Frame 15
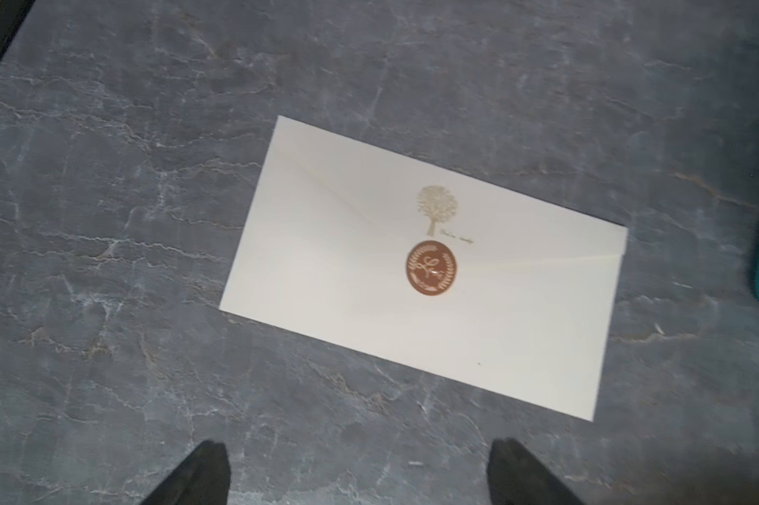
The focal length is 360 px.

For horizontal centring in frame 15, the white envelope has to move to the left.
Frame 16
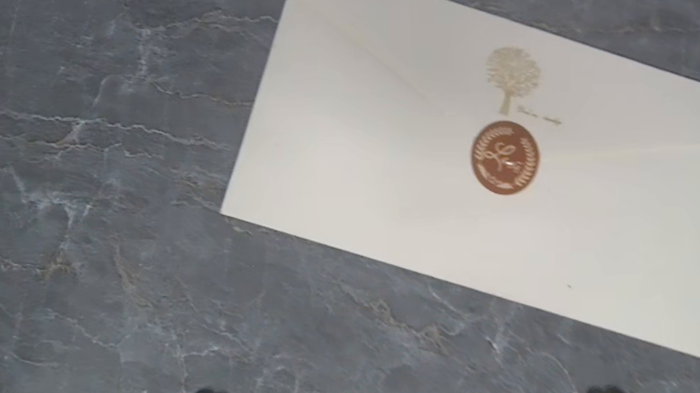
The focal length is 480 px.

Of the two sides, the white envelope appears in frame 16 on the right.
